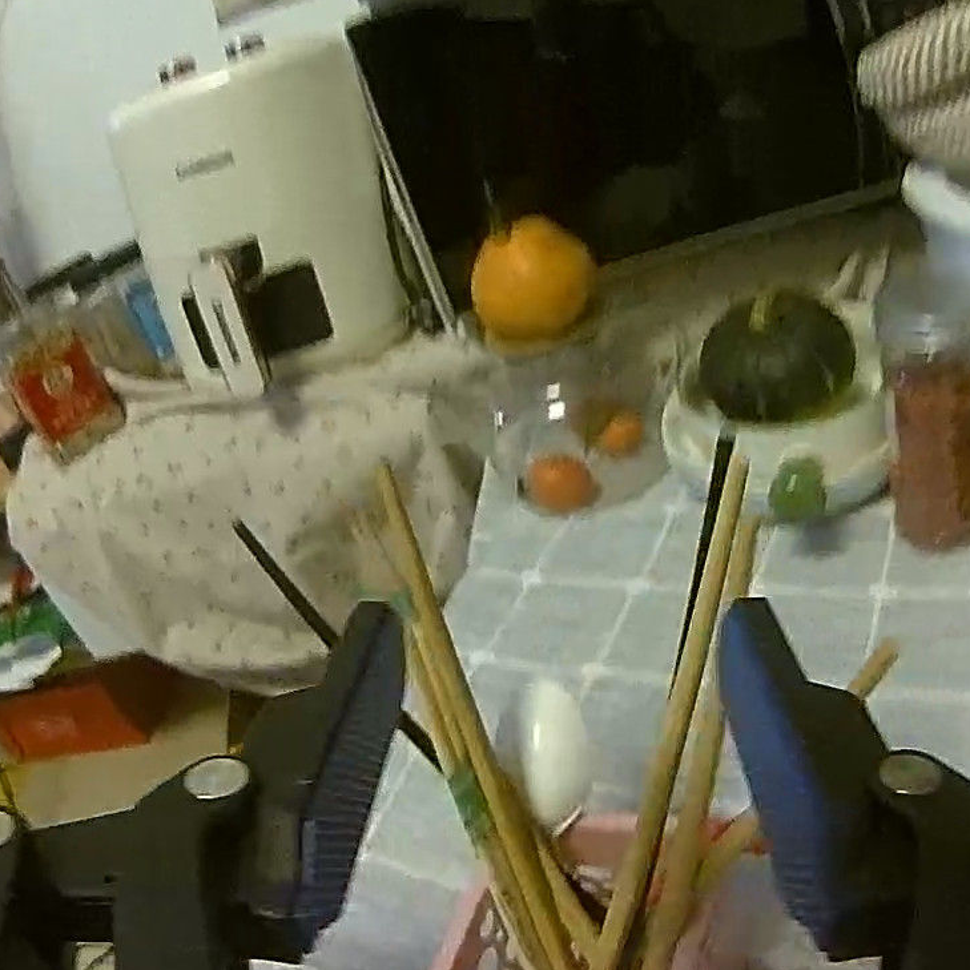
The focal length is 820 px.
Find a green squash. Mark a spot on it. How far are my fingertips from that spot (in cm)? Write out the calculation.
Where the fingertips would meet: pixel (573, 637), depth ≈ 12.9 cm
Green squash: pixel (777, 355), depth ≈ 47.7 cm
Forward = object depth − fingertip depth = 47.7 − 12.9 = 34.8 cm
Right of the fingertips ≈ 12.5 cm
Down from the fingertips ≈ -7.0 cm
Total distance = √(forward² + right² + down²) = √(34.8² + 12.5² + (-7.0)²) = 37.6 cm
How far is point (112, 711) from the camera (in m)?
0.893
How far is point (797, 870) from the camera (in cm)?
7.5
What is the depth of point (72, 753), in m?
0.920
